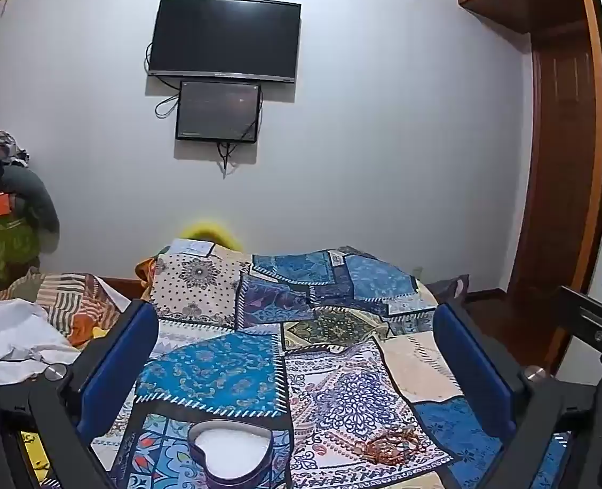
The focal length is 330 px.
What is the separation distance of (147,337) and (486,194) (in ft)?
7.57

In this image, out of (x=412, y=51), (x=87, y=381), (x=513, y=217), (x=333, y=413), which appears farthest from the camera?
(x=513, y=217)

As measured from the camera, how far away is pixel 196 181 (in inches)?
62.13

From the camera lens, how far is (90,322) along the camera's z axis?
887mm

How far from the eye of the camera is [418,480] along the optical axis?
249 millimetres

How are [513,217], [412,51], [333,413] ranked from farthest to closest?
1. [513,217]
2. [412,51]
3. [333,413]

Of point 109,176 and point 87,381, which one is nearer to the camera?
point 87,381

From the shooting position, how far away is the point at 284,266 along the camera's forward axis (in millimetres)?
1014

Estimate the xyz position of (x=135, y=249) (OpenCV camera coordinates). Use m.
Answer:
(-0.883, 0.044, 1.606)

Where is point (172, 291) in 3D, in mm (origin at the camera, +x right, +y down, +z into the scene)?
(-318, 121, 768)

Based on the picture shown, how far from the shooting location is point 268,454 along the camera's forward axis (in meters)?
0.32

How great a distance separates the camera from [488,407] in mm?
75

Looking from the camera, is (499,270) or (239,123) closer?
(239,123)

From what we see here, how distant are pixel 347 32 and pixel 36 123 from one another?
5.959 feet

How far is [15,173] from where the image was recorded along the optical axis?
3.632 ft

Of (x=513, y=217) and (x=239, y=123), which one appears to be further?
(x=513, y=217)

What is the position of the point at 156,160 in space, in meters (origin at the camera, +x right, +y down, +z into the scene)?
(-0.730, -0.409, 1.505)

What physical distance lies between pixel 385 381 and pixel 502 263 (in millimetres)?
2232

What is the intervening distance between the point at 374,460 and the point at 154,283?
669 mm

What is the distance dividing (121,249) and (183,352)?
1.33 m

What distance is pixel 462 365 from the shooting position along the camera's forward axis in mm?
92

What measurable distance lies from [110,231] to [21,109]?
3.053 feet

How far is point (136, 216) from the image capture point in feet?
5.12
